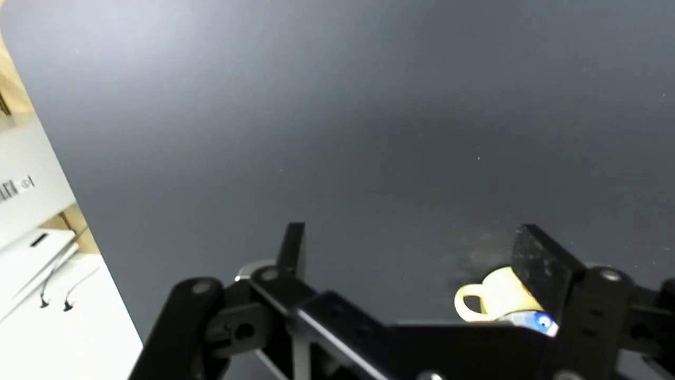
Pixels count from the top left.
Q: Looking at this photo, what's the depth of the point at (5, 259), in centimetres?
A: 171.1 centimetres from the camera.
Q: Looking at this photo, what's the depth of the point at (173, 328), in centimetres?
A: 9.1 centimetres from the camera.
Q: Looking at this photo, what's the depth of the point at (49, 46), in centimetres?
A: 46.5 centimetres from the camera.
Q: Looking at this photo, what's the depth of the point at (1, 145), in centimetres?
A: 140.4 centimetres from the camera.
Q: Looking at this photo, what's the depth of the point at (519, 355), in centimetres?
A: 8.6 centimetres from the camera.
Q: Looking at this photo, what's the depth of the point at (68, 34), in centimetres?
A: 45.2 centimetres from the camera.
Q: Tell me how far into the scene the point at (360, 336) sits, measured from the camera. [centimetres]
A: Close to 8.3 centimetres.
